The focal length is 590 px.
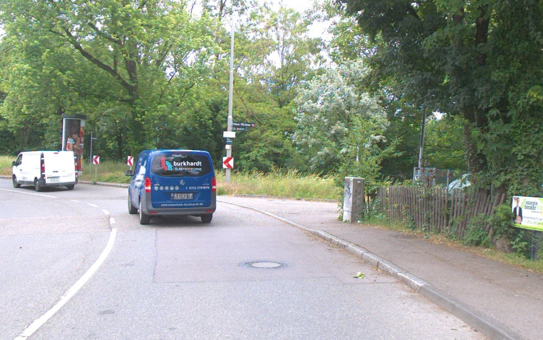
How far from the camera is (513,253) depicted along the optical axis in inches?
365

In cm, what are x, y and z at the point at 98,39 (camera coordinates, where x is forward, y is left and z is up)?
(3252, 945, 680)

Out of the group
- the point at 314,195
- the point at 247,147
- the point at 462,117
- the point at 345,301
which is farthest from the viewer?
the point at 247,147

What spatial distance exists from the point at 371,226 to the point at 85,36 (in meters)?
23.6

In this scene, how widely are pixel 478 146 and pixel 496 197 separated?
1.82m

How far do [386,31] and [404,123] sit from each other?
22.4 meters

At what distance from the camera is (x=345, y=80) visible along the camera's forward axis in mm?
30824

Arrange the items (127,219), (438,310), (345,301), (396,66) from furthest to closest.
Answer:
(127,219) → (396,66) → (345,301) → (438,310)

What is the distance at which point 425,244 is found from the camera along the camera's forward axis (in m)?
10.3

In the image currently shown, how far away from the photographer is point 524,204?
9733mm

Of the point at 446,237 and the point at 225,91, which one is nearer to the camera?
the point at 446,237

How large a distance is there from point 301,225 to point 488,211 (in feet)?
17.0

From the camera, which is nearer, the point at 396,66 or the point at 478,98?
the point at 478,98

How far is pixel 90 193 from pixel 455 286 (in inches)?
933

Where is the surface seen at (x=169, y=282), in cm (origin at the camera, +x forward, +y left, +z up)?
(772, 133, -140)

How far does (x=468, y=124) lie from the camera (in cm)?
1210

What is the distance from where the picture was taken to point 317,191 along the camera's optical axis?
2607 centimetres

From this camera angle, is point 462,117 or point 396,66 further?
point 396,66

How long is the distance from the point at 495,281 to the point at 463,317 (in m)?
1.62

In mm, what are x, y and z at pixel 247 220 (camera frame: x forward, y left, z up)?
(16107, 661, -1300)

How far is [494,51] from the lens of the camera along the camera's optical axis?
10.3m

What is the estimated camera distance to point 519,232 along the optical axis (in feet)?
31.8

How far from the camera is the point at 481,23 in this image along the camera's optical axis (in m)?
12.1
